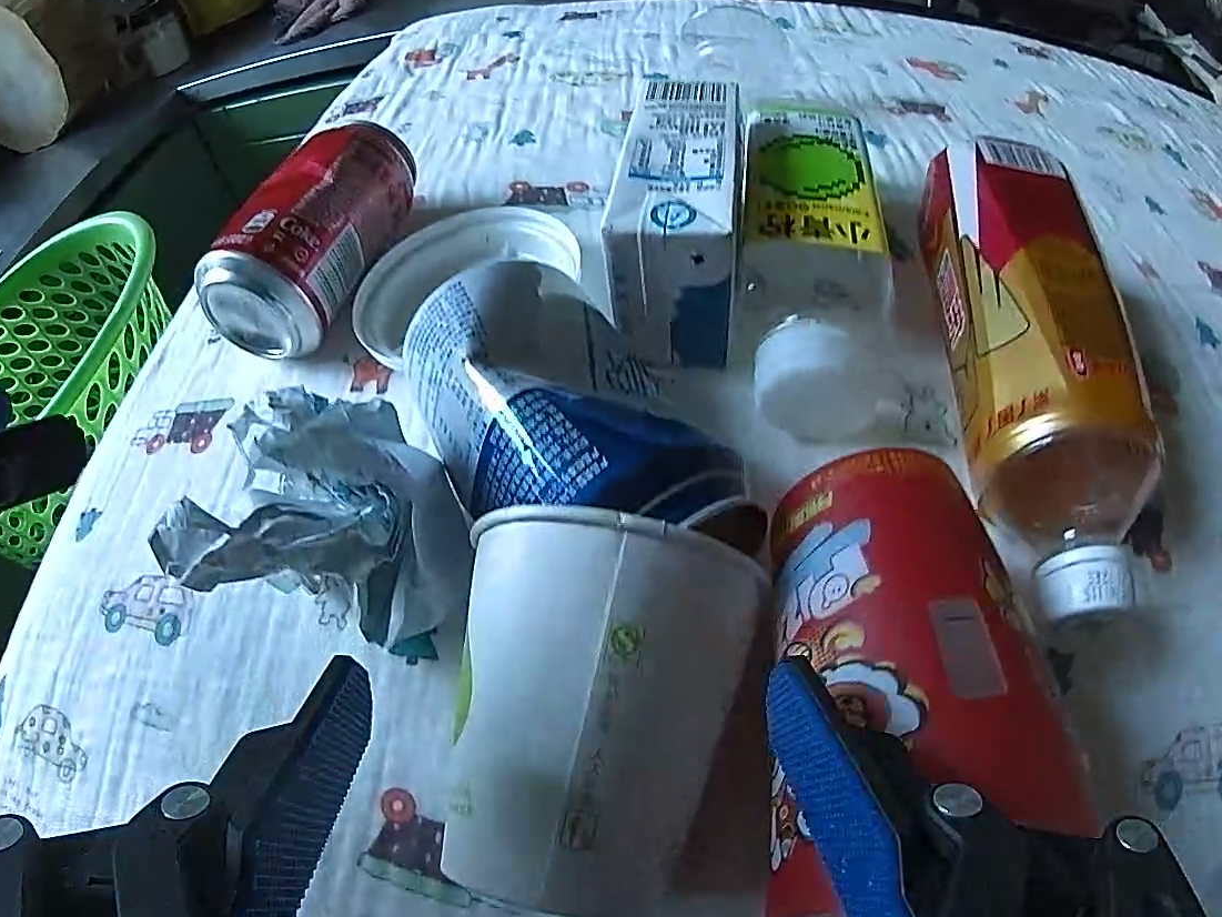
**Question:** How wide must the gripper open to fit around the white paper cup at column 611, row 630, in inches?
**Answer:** I'd put it at 2.2 in.

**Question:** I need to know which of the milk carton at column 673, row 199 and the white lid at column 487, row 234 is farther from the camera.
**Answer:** The white lid is deeper.

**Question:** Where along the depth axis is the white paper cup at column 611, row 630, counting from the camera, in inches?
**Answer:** Looks like 5.3 in.

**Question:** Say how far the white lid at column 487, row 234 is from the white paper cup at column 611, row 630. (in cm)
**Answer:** That's roughly 21.5 cm.

